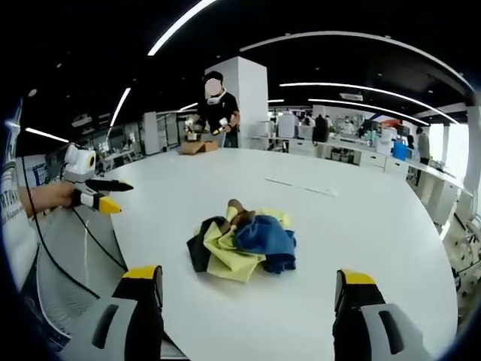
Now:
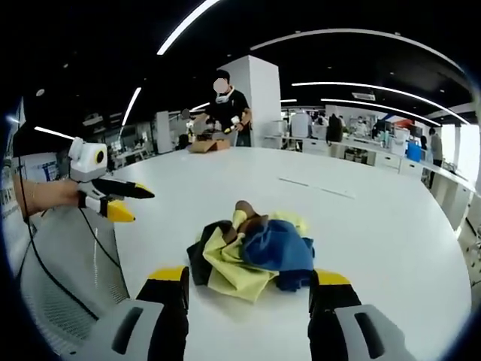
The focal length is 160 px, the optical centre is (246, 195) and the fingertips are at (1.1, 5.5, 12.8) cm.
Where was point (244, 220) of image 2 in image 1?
[235, 215]
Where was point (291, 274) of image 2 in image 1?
[275, 258]
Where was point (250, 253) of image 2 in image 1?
[242, 240]
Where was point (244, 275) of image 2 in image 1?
[237, 259]
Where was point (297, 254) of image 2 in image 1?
[279, 242]
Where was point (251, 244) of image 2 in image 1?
[242, 233]
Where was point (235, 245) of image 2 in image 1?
[229, 235]
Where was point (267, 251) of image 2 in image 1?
[255, 239]
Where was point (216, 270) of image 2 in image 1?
[214, 256]
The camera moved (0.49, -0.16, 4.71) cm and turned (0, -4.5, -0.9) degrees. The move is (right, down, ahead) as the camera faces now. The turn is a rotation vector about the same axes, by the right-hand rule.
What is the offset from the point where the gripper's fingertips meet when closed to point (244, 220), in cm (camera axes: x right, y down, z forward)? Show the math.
In image 1: (235, 215)
Lens distortion: small
Without the rotation = (235, 215) rotated by (0, 4.5, 0.9) degrees = (247, 215)
Disparity in y = 215 - 220 = -5 px, too small to triangulate
Estimated depth: about 21.4 cm
Right of the camera = (x - centre x) * depth / focal length = (244 - 246) * 21.4 / 160 = -0.3 cm
Down from the camera = (y - centre y) * depth / focal length = (220 - 195) * 21.4 / 160 = 3.3 cm
Offset = (right, down, depth) - fingertips = (-0.3, 3.3, 21.4) - (1.1, 5.5, 12.8) = (-1.4, -2.2, 8.6) cm
If I closed now, would that point be between the fingertips? no
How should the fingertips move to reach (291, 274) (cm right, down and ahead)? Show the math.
In image 1: (275, 258)
Lens distortion: too large to triangulate
Estimated depth: about 17.4 cm
Right of the camera: about 5.6 cm
Down from the camera: about 9.8 cm
Offset = (right, down, depth) - fingertips = (5.6, 9.8, 17.4) - (1.1, 5.5, 12.8) = (4.5, 4.3, 4.6) cm
If I closed now, would that point be between the fingertips? no
